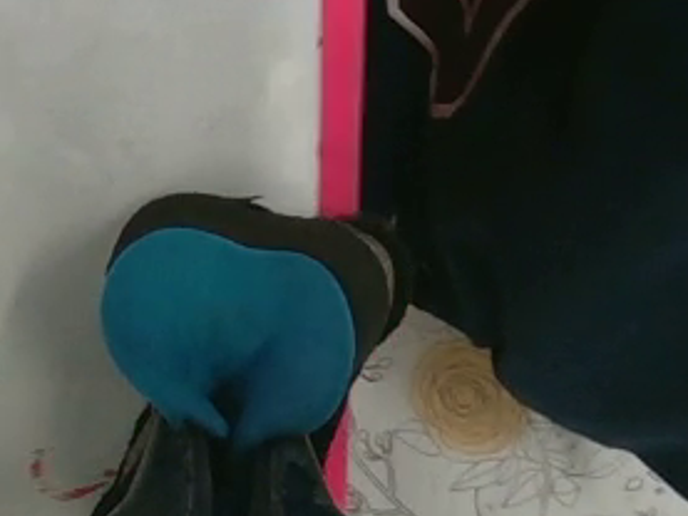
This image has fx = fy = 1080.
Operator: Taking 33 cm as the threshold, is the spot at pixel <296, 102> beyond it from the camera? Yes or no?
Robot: No.
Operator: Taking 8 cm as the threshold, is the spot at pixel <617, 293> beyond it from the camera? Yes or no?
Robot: Yes.
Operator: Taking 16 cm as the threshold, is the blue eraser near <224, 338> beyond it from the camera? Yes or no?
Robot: No.
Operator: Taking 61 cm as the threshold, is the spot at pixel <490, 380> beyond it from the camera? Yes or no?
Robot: No.
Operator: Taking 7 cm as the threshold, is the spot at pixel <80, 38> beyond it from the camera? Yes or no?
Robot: Yes.
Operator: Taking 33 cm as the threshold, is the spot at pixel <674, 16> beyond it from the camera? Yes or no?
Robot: No.
